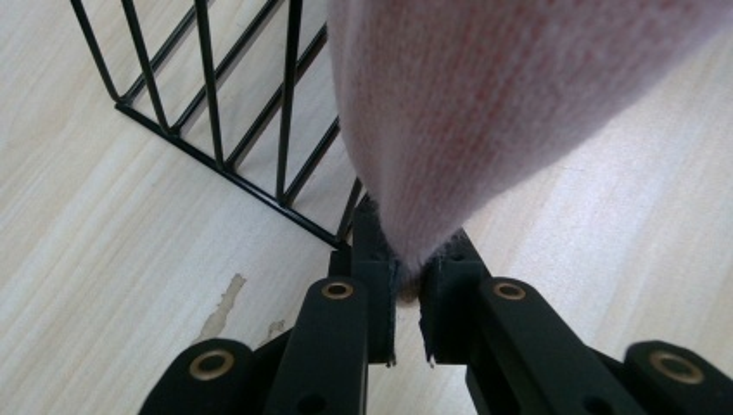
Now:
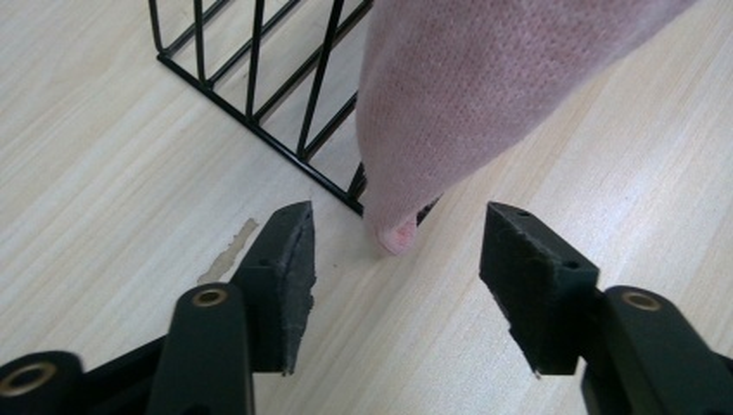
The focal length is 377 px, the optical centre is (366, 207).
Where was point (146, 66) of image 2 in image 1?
[105, 118]
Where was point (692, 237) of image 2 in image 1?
[713, 243]
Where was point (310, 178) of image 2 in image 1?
[295, 224]
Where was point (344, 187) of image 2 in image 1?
[332, 230]
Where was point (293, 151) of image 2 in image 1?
[272, 196]
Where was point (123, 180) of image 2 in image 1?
[98, 247]
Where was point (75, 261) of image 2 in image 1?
[60, 340]
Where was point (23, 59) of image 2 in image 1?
out of view
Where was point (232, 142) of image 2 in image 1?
[207, 193]
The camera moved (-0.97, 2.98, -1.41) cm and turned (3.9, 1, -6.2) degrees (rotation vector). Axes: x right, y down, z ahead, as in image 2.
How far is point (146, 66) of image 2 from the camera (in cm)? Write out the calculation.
Match in image 1: (105, 118)
Lens distortion: small
Corrected for the turn = (105, 118) rotated by (-3.9, -1, 6.2) degrees = (109, 116)
Parallax in y = 116 - 66 = 50 px
Pixels from centre = 116 - 207 = -91 px
Depth = (focal length * move down - pixels from centre * move ahead) / parallax = (377 * 2.98 - (-91) * (-1.41)) / 50 = (1123.46 - 128.31) / 50 = 995.15 / 50 = 19.9 cm
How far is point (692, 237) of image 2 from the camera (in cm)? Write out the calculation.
Match in image 1: (713, 243)
Lens distortion: small
Corrected for the turn = (713, 243) rotated by (-3.9, -1, 6.2) degrees = (698, 305)
Parallax in y = 305 - 237 = 68 px
Pixels from centre = 305 - 207 = 98 px
Depth = (focal length * move down - pixels from centre * move ahead) / parallax = (377 * 2.98 - 98 * (-1.41)) / 68 = (1123.46 - (-138.18)) / 68 = 1261.64 / 68 = 18.6 cm
